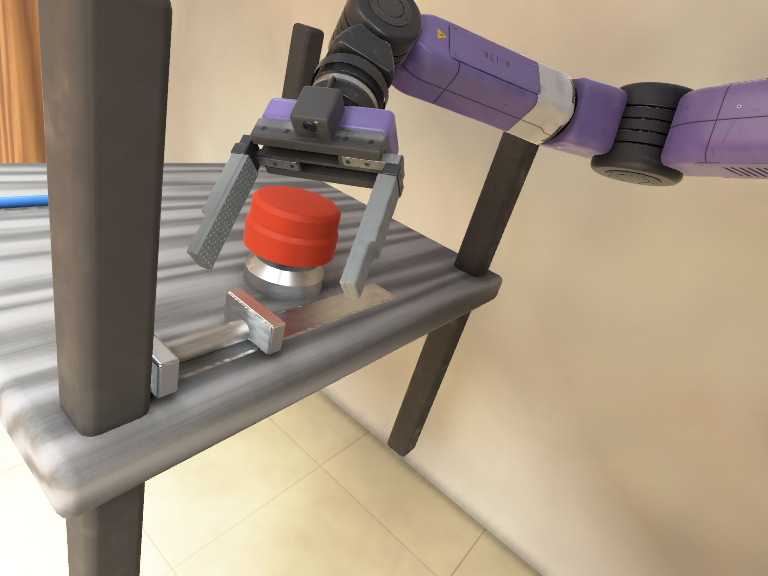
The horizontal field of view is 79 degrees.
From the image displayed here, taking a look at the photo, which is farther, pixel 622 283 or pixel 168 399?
pixel 622 283

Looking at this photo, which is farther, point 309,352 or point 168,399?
point 309,352

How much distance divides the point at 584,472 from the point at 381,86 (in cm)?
105.7

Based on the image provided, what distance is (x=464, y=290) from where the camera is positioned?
73.4 cm

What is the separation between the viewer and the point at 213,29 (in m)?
1.604

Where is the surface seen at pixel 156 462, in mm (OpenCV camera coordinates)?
(-175, 134, 360)

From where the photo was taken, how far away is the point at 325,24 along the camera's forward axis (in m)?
1.311

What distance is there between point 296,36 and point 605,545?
1330 millimetres

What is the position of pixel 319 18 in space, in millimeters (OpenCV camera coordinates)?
(-181, -758, 1319)

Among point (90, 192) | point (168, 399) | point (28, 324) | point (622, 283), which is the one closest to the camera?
point (90, 192)

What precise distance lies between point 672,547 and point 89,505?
1172mm

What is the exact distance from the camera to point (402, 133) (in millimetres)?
1232

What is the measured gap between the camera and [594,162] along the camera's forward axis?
559 millimetres

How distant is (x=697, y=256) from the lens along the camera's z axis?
891mm

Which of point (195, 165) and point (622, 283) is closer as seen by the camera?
point (195, 165)

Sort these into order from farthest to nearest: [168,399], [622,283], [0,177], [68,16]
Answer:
[622,283] → [0,177] → [168,399] → [68,16]

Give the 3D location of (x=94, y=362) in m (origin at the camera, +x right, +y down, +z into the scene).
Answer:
(-0.189, 0.049, 0.306)

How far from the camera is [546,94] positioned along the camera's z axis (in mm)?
498

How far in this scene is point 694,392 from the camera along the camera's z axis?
94.2cm

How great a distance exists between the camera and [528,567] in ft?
4.139

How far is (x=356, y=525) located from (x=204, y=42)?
1.642 m

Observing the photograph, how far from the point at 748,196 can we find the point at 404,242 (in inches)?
24.04

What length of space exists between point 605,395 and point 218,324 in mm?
897
